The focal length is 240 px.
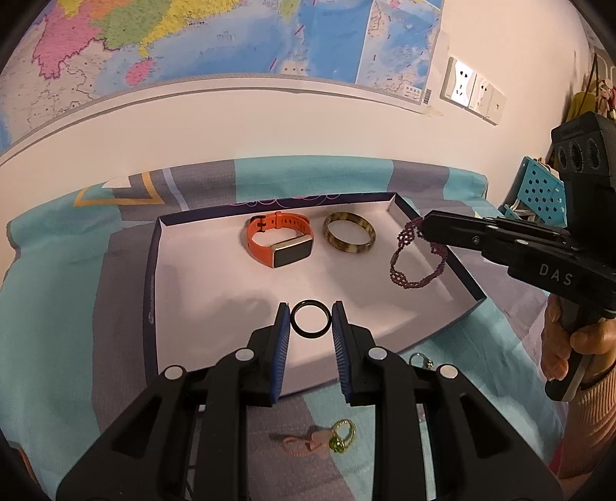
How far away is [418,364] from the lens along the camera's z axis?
169 mm

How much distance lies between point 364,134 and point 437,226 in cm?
24.8

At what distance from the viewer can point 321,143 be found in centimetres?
31.6

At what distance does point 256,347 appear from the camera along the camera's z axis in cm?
8.6

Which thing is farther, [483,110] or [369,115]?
[483,110]

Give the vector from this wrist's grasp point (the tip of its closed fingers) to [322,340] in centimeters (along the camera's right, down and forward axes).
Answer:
(1.0, 3.7, 4.6)

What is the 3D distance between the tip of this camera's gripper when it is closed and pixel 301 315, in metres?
0.006

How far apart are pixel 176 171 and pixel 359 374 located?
0.955ft

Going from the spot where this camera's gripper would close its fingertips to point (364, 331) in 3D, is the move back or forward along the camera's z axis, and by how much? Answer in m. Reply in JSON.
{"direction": "back", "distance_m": 0.037}

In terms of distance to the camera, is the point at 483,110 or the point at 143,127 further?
the point at 483,110

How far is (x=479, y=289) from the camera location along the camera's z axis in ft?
0.658

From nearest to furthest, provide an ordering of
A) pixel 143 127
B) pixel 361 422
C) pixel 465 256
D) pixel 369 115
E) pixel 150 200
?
pixel 361 422
pixel 143 127
pixel 150 200
pixel 465 256
pixel 369 115

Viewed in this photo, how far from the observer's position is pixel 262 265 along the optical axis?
0.219 metres

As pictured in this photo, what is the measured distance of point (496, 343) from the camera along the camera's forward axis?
0.186 meters

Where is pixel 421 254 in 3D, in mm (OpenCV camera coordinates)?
(139, 7, 270)

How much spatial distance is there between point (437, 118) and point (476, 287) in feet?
1.051

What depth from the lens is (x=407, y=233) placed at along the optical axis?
0.167 metres

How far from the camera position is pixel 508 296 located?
0.238 meters

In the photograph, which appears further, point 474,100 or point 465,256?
point 474,100

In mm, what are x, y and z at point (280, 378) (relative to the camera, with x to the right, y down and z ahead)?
(-11, 48, 79)

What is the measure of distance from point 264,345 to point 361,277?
158 millimetres

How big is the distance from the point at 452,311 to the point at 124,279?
13.20 inches

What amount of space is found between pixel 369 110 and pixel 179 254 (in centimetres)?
31.6

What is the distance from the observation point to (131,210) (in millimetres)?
246

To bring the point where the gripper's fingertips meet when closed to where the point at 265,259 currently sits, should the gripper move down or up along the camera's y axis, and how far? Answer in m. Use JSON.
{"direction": "up", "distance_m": 0.025}

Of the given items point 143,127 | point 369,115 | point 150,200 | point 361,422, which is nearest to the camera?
point 361,422

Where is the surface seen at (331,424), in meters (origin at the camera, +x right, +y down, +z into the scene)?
(0.015, 0.121, 0.131)
